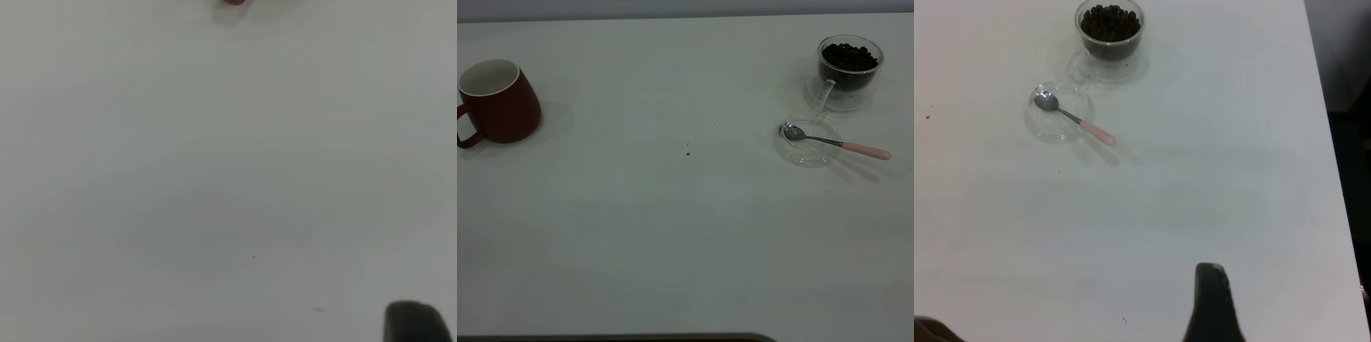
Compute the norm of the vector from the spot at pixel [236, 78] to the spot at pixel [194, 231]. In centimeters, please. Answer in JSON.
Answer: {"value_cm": 10.7}
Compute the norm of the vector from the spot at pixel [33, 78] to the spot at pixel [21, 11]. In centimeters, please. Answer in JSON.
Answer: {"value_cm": 5.2}
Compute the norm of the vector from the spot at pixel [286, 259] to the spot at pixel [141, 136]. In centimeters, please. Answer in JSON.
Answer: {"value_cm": 12.0}
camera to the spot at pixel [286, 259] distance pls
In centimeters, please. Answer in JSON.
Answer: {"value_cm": 48.2}
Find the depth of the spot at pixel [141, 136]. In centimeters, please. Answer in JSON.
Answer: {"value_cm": 51.7}
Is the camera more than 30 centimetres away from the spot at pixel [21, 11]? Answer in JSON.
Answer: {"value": true}
